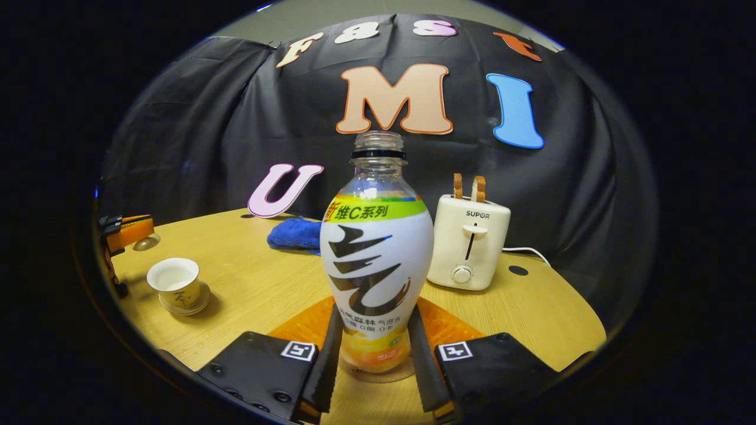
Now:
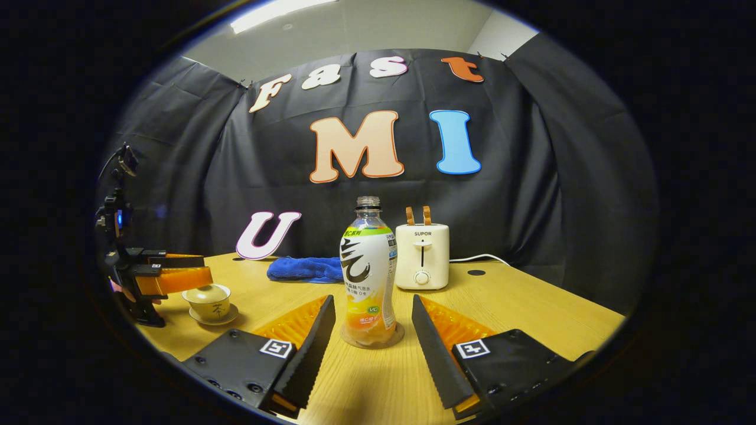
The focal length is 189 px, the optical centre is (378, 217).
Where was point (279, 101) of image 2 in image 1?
[309, 55]
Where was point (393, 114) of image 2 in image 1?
[442, 69]
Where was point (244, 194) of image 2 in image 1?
[264, 146]
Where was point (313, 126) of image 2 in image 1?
[345, 74]
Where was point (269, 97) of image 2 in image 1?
[298, 52]
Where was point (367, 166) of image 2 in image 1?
[406, 119]
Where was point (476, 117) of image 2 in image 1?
[539, 91]
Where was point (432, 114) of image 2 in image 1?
[489, 76]
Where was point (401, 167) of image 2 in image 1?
[450, 125]
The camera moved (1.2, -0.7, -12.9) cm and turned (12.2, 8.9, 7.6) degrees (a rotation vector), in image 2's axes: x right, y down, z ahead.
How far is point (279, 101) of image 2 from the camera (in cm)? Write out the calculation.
Same point in image 1: (309, 55)
Lens distortion: too large to triangulate
Depth by eye ≈ 80.0 cm
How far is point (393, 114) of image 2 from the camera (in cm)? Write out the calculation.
Same point in image 1: (442, 69)
Lens distortion: too large to triangulate
Depth by eye ≈ 67.5 cm
